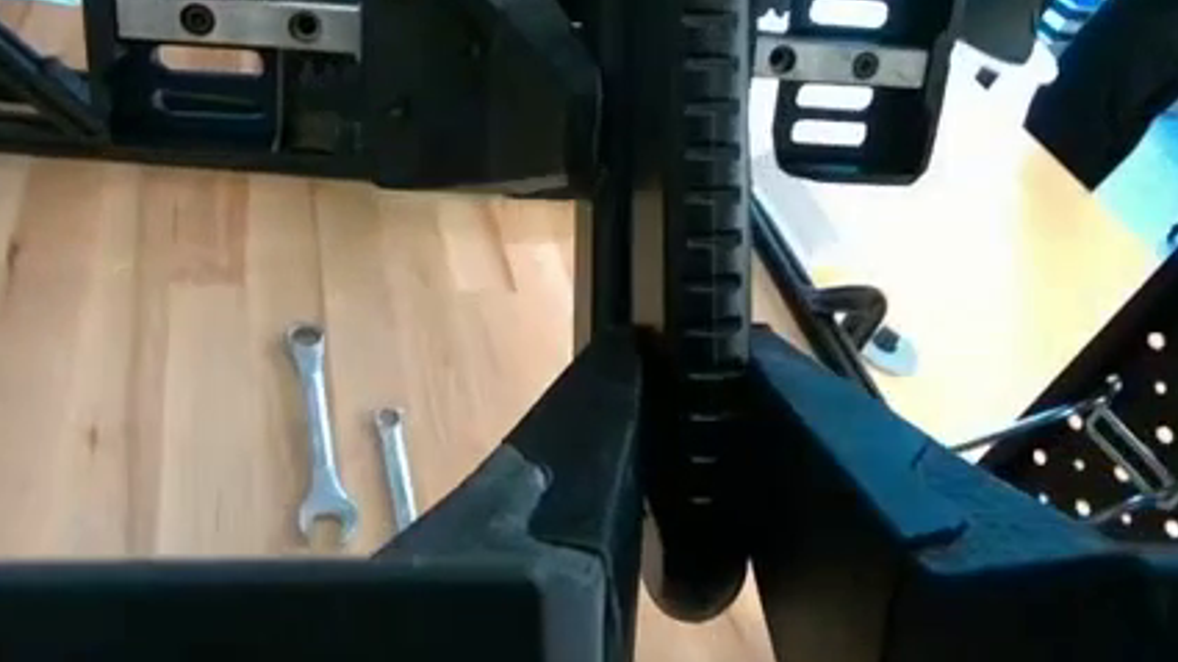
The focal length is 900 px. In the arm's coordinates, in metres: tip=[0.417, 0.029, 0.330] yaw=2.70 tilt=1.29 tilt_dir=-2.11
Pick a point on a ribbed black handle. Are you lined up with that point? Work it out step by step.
Ribbed black handle: pixel (699, 308)
Spot straight below the gripper: (693, 366)
Offset right in the image ≈ -0.005 m
Offset up in the image ≈ -0.006 m, after correcting for the viewing angle (in raw pixels, the point is above the landing spot)
Image right, in the arm's axes = (cos(yaw), sin(yaw)) = (cos(2.70), sin(2.70)) = (-0.904, 0.427)
Image up, in the arm's axes = (-sin(yaw), cos(yaw)) = (-0.427, -0.904)
Move = offset right × image right + offset up × image up = -0.005 × (-0.904, 0.427) + (-0.006) × (-0.427, -0.904) = (0.007, 0.003) m
Goal = tip + move = (0.417, 0.029) + (0.007, 0.003) = (0.424, 0.032) m
Length of the move = √(0.007² + 0.003²) = 0.008 m
Lined up (within 0.02 m)? 0.008 < 0.02, so yes
